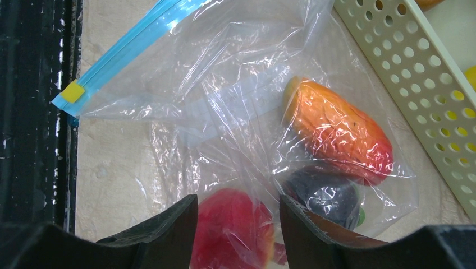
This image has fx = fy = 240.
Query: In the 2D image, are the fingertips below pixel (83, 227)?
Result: no
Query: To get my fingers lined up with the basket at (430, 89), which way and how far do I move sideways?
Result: 0.153 m to the right
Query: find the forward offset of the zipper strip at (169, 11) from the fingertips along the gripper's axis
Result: around 0.081 m
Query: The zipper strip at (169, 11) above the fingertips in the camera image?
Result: yes
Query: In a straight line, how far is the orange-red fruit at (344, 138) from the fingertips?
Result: around 0.101 m
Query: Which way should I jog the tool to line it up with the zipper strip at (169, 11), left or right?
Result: left
